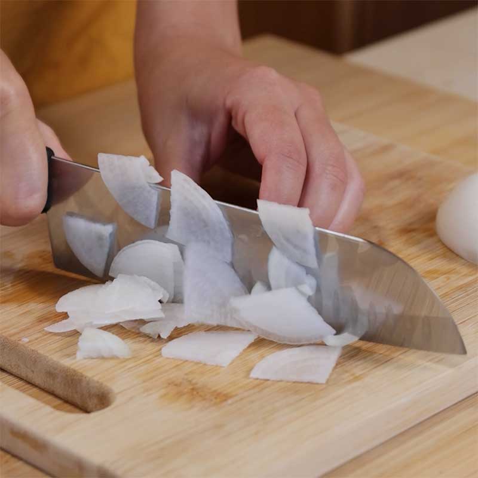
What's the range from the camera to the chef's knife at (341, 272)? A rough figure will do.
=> 60 cm
